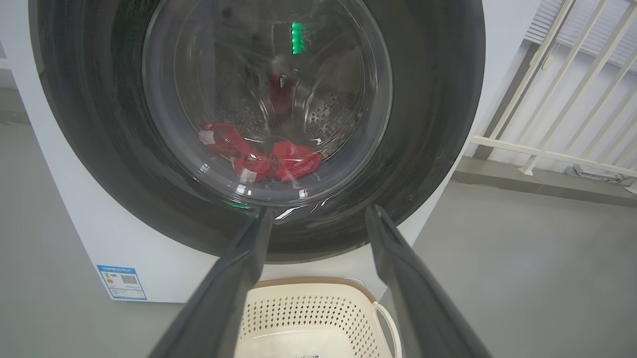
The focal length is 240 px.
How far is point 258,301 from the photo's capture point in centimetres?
46.8

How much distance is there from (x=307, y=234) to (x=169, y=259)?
0.262m

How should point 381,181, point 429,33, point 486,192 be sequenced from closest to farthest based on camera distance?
point 429,33
point 381,181
point 486,192

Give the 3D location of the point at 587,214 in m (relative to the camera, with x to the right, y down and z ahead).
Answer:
(1.461, 0.215, 1.245)

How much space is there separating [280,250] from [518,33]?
1.434 feet

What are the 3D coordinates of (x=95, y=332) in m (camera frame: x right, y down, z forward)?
(-0.428, 0.304, 0.438)

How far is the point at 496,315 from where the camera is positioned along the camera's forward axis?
2.118 feet

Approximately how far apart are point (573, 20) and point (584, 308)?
123.6 cm

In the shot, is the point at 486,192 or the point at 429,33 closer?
the point at 429,33

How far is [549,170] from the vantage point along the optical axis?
4.875 feet

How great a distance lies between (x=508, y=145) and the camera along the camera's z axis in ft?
4.522

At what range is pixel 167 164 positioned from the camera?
1.062 feet

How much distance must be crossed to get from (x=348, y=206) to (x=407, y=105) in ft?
0.534

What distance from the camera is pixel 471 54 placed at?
0.835 ft

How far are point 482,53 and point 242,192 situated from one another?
0.363m

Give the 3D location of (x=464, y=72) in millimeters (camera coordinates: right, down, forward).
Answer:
(162, -114, 266)

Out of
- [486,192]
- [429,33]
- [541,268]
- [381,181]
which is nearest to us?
[429,33]

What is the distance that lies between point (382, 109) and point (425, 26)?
0.102 meters

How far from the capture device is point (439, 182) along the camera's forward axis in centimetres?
33.4

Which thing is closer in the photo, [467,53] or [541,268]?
[467,53]

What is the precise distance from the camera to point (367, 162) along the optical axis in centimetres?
35.6

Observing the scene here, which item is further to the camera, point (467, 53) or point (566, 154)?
point (566, 154)

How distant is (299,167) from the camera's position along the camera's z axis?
423 mm
